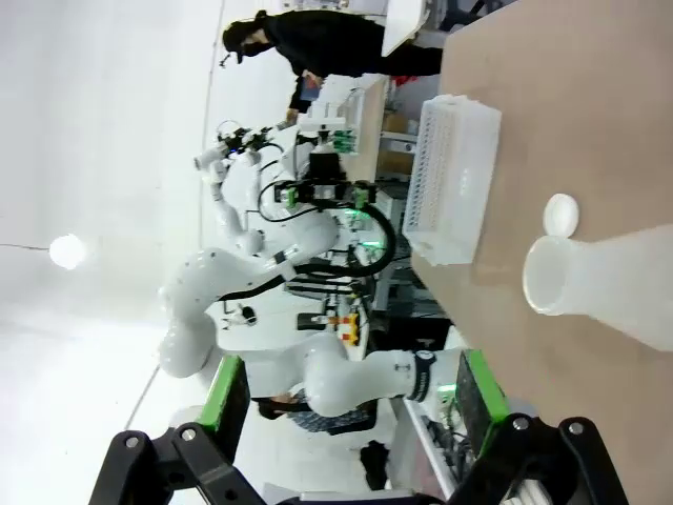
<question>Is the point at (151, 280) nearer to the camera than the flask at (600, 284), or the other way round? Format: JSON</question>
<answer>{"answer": "flask at (600, 284)"}</answer>
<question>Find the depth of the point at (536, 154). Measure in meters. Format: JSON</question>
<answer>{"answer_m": 0.461}</answer>
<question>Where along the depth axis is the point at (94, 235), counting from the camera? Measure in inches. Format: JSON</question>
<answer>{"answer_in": 150.5}</answer>
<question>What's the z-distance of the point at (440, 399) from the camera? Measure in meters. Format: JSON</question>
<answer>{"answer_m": 0.806}</answer>
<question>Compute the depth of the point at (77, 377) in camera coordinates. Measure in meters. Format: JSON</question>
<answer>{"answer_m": 2.789}</answer>
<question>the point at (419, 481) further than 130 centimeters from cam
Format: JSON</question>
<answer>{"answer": false}</answer>
